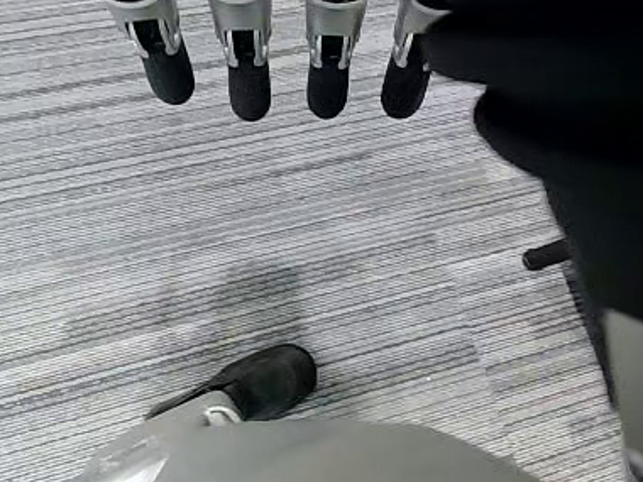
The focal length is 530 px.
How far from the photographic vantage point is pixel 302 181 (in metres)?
0.602

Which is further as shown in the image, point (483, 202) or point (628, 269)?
point (483, 202)

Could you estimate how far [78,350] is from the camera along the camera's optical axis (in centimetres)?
52.1

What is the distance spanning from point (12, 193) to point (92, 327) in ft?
0.550

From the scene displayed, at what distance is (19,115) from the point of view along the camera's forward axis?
557mm

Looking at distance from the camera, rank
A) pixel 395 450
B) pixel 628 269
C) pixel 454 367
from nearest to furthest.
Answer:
pixel 628 269
pixel 395 450
pixel 454 367

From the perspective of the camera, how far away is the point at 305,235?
58.9cm

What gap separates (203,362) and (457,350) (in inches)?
10.68

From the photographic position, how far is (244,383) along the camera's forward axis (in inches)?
19.73

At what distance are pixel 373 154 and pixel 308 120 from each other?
86 millimetres

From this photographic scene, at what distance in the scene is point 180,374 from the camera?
536 mm

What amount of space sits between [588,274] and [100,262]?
540mm

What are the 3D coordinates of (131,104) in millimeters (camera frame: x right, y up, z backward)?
(-218, 157, -584)

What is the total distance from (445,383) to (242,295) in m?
0.234

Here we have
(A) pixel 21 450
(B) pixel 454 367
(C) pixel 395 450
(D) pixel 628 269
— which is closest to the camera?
(D) pixel 628 269

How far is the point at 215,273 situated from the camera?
22.14 inches

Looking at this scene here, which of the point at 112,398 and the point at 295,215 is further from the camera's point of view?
the point at 295,215

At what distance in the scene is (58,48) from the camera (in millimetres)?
582

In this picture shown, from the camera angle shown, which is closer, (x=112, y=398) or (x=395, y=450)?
(x=395, y=450)

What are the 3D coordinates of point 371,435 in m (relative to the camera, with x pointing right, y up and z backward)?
(0.011, -0.045, -0.129)

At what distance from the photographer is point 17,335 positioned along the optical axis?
513 mm

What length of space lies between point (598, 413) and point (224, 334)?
1.341 ft

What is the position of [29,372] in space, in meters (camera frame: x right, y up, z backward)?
(-0.286, -0.129, -0.509)
